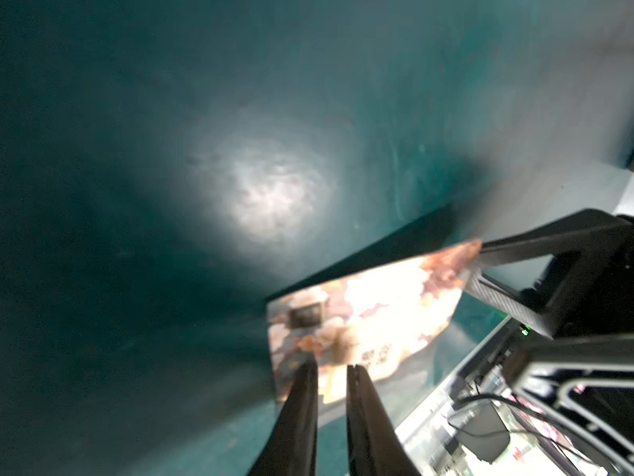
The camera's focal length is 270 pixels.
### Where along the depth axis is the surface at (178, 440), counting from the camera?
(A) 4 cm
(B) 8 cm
(B)

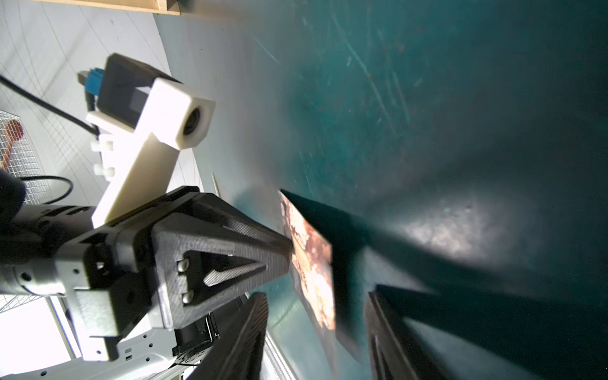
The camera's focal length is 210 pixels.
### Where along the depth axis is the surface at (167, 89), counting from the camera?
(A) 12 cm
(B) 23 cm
(A)

